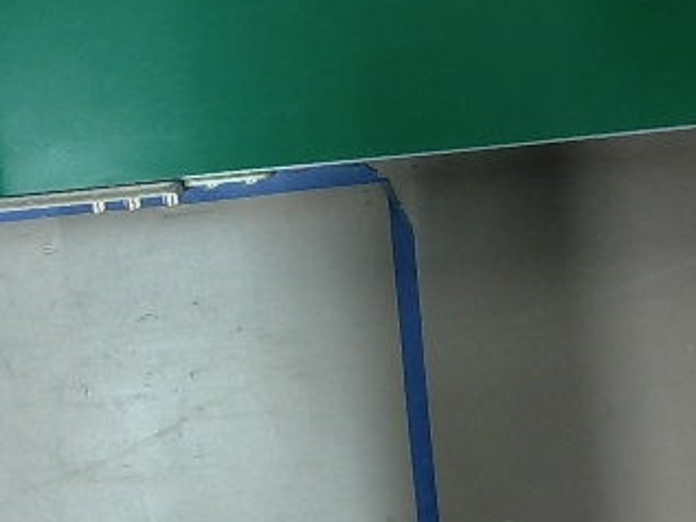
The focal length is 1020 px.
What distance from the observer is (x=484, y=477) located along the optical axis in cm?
47.4

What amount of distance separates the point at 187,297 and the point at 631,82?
211mm

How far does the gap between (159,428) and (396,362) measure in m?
0.113

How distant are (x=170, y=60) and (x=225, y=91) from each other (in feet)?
0.076

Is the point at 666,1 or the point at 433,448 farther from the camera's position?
the point at 433,448

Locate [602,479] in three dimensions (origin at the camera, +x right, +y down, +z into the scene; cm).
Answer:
(11.8, 10.1, 47.6)

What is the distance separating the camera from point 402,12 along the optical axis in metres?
0.374

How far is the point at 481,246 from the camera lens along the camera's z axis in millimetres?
458

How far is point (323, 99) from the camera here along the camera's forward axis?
37.8cm

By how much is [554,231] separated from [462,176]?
0.048 meters

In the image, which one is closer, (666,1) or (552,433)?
(666,1)

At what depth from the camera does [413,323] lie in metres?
0.462

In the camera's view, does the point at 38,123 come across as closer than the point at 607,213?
Yes

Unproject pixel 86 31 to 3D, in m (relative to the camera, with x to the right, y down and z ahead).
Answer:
(-0.096, -0.084, 0.372)

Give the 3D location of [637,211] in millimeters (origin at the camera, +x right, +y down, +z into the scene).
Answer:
(129, -22, 457)

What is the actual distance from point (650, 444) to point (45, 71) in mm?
312

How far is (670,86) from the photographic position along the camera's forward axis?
380 mm

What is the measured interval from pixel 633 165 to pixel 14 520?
12.86 inches

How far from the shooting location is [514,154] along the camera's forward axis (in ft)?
1.487

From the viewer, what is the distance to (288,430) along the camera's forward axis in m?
0.469

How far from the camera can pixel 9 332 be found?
45.9cm
